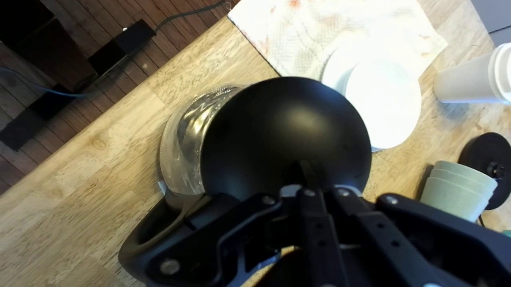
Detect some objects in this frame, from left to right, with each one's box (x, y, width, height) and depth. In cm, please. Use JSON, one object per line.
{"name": "black round object", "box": [201, 77, 171, 123], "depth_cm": 18.0}
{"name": "paper towel", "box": [228, 0, 219, 80], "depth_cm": 41.5}
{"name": "white round lid", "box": [345, 59, 76, 92], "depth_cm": 42.9}
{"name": "white cup", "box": [420, 177, 68, 45], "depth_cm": 45.8}
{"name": "white cup", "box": [430, 168, 67, 33], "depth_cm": 44.6}
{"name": "white cup", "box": [434, 43, 77, 62], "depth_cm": 42.2}
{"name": "black round object", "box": [458, 132, 53, 78], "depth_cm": 55.4}

